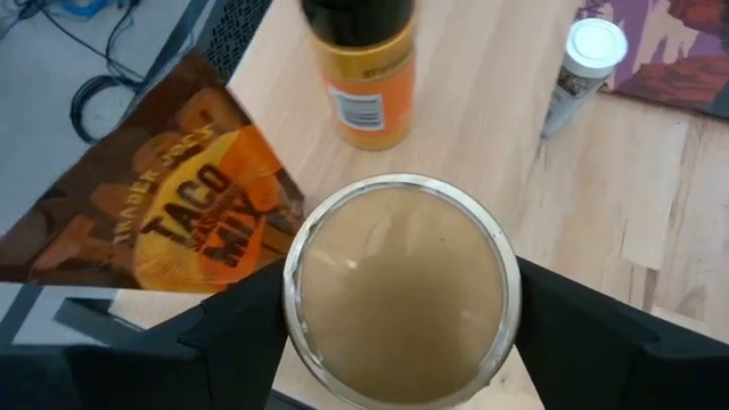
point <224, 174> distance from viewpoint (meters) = 0.14
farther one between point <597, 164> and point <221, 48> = point <221, 48>
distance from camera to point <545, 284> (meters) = 0.08
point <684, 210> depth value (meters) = 0.34
